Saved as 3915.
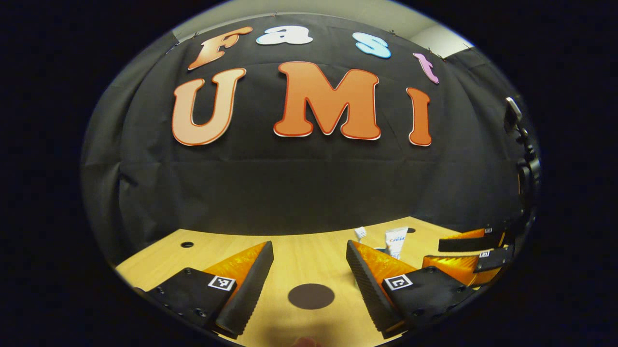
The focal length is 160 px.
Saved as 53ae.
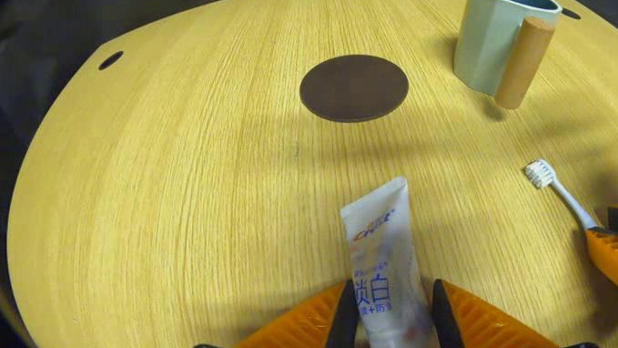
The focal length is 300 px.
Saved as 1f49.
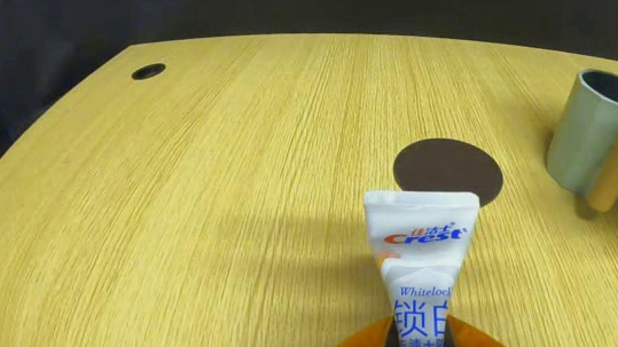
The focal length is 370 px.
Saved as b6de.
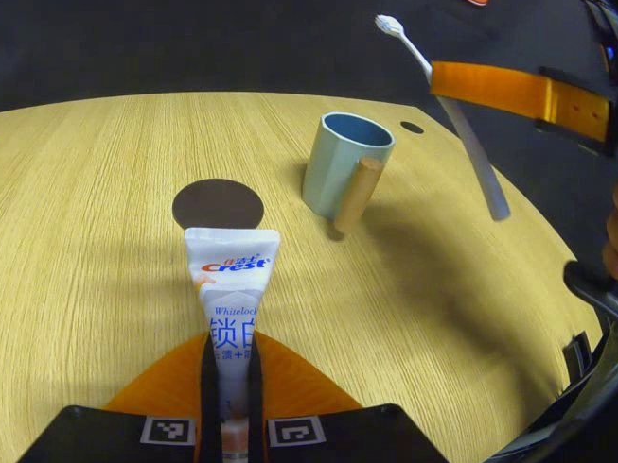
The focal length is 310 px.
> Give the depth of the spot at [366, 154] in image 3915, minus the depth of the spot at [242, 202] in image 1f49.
9.6 in
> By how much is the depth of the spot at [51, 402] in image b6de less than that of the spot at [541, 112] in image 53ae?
2.2 in
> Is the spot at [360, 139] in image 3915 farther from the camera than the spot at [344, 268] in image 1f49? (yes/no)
Yes
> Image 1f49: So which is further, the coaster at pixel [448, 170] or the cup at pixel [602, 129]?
The coaster
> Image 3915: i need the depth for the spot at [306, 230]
Roughly 21.8 in
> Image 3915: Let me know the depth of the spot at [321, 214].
Roughly 21.8 in
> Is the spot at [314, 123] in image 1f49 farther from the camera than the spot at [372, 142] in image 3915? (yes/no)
No
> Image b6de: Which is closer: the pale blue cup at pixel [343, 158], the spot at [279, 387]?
The spot at [279, 387]
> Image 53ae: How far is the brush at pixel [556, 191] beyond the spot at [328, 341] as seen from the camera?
Roughly 1.8 in
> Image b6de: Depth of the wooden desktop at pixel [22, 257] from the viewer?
Roughly 6.8 in
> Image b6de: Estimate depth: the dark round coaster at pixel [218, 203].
Roughly 11.3 in
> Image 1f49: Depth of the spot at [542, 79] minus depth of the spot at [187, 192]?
Roughly 4.8 in
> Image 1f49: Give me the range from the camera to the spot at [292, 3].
Roughly 22.4 in
